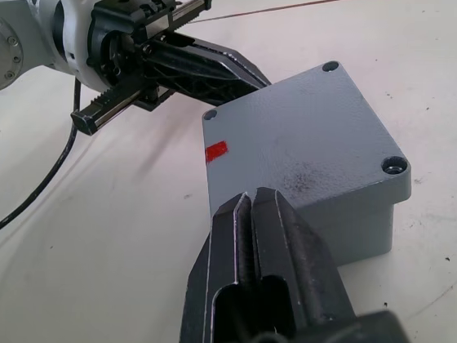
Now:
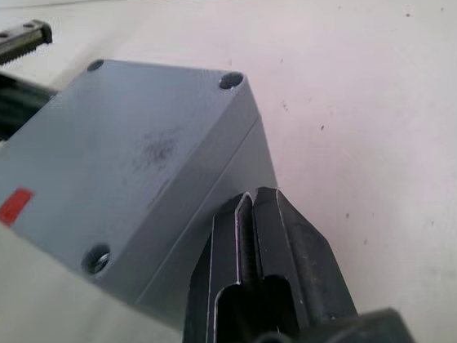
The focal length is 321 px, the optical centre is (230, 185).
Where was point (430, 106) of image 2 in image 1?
out of view
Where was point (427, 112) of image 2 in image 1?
out of view
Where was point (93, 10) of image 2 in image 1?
hidden
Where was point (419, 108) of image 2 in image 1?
out of view
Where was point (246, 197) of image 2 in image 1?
on the gripper
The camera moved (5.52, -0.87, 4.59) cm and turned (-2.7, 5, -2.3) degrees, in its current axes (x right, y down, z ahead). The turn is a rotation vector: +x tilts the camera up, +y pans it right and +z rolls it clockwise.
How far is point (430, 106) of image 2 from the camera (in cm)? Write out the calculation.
In image 1: out of view, so can't triangulate
Depth ≈ 15.8 cm
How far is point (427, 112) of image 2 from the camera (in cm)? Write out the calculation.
In image 1: out of view, so can't triangulate
Depth ≈ 15.5 cm
